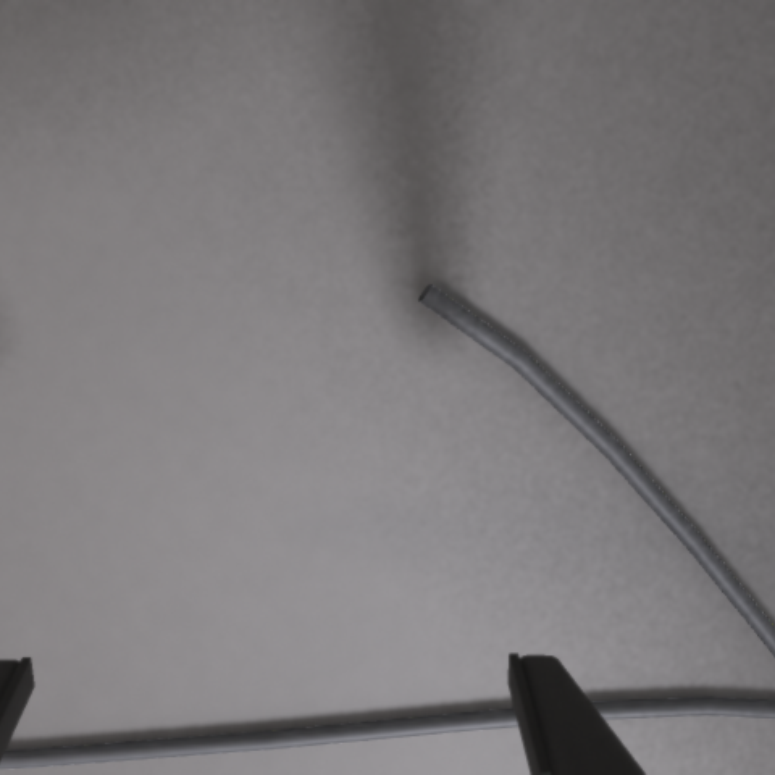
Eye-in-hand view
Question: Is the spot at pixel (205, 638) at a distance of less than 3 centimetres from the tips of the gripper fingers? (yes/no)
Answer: No

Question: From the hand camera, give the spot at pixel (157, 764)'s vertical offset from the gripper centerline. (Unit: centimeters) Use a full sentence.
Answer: In the gripper frame, the vertical correction needed to align with the spot at pixel (157, 764) is 5.4 centimetres down.

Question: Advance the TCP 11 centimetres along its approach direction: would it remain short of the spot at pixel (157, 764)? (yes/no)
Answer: No

